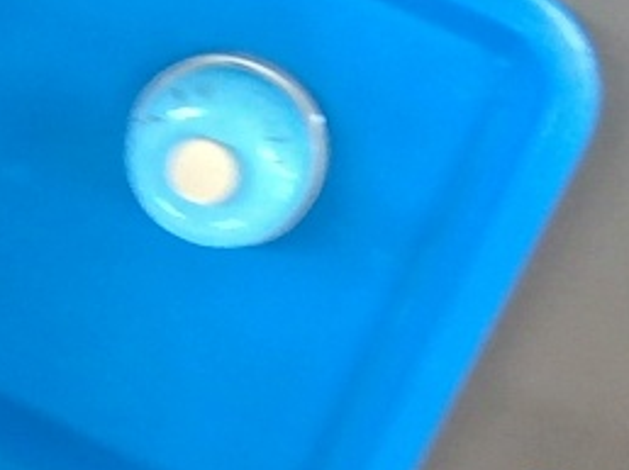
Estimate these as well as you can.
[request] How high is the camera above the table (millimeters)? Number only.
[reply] 314
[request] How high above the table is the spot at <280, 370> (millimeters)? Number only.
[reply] 0
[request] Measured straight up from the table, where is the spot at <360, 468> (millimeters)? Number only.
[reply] 27
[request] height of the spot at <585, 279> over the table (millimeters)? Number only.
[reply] 0
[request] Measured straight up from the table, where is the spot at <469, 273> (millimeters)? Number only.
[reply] 30
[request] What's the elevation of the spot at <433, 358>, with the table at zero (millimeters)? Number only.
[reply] 31
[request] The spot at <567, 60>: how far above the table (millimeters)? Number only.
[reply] 32
